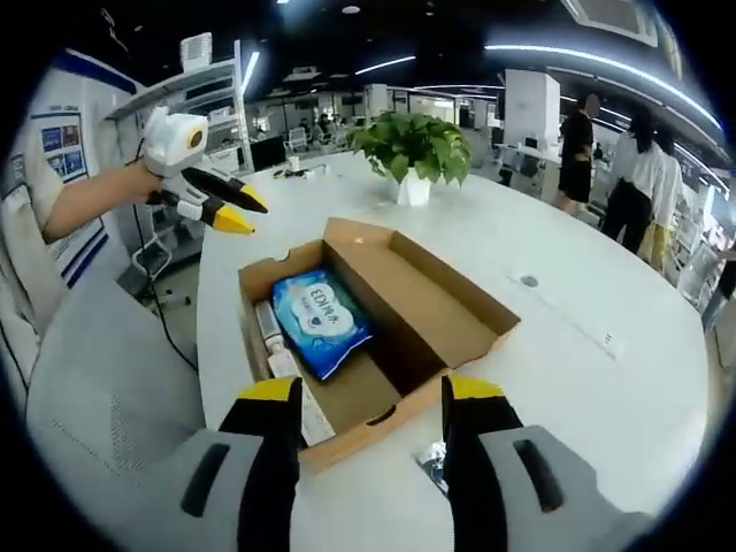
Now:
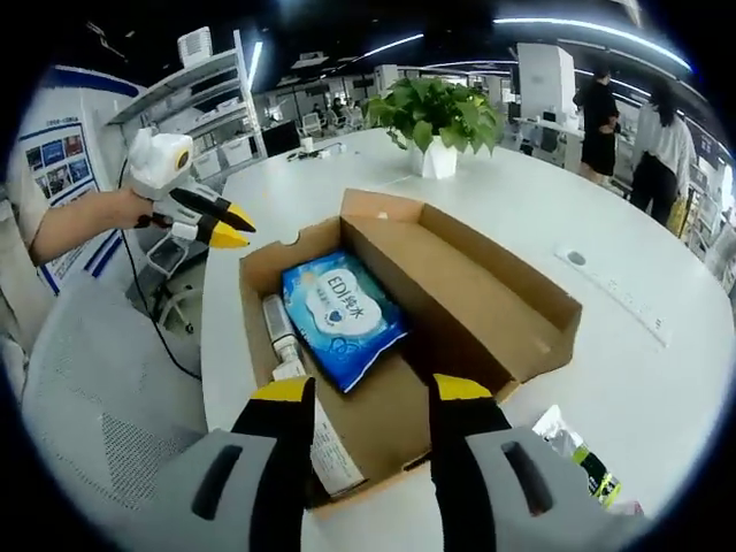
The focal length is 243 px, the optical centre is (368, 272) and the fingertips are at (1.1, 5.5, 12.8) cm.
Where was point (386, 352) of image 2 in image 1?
[356, 349]
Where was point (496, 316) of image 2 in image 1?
[443, 324]
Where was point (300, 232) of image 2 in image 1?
[290, 251]
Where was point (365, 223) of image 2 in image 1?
[343, 246]
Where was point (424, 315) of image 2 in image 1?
[386, 322]
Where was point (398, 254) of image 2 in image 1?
[368, 274]
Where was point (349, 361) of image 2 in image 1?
[326, 356]
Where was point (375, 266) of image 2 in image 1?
[349, 282]
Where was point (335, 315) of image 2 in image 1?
[316, 320]
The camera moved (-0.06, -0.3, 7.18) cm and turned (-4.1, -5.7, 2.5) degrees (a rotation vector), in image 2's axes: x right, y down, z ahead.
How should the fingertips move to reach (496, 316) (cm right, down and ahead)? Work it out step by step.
Match in image 1: (443, 324)
Lens distortion: too large to triangulate
Estimated depth ≈ 19.4 cm
Right of the camera ≈ 11.4 cm
Down from the camera ≈ 4.0 cm
Offset = (right, down, depth) - fingertips = (11.4, 4.0, 19.4) - (1.1, 5.5, 12.8) = (10.3, -1.5, 6.6) cm
Between the fingers? no
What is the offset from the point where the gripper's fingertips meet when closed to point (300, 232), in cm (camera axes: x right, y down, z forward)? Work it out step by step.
Match in image 1: (290, 251)
Lens distortion: too large to triangulate
Estimated depth ≈ 31.0 cm
Right of the camera ≈ -9.0 cm
Down from the camera ≈ -5.2 cm
Offset = (right, down, depth) - fingertips = (-9.0, -5.2, 31.0) - (1.1, 5.5, 12.8) = (-10.1, -10.7, 18.2) cm
Between the fingers? no
